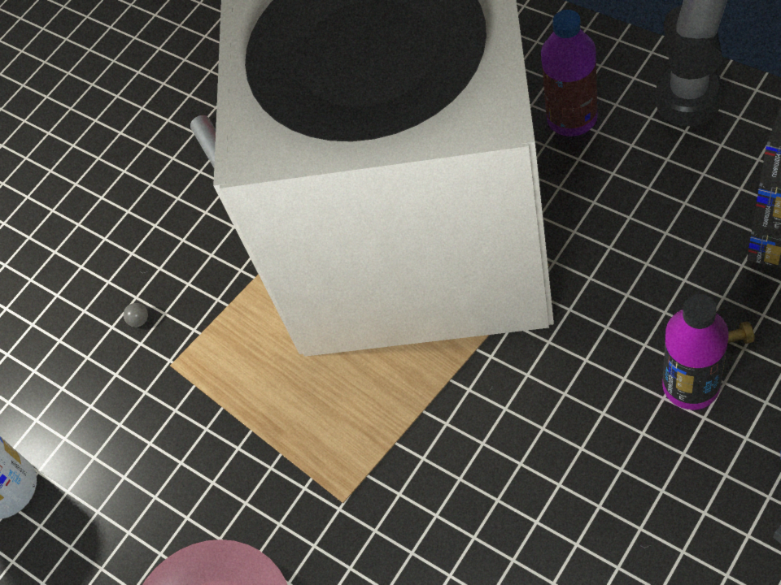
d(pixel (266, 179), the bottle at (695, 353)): 1.4 feet
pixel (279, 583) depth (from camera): 3.9 feet
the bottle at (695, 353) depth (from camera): 3.7 feet
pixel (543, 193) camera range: 4.6 feet
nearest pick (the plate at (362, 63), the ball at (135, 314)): The plate
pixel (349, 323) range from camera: 4.2 feet
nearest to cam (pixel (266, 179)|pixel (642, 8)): Pixel (266, 179)
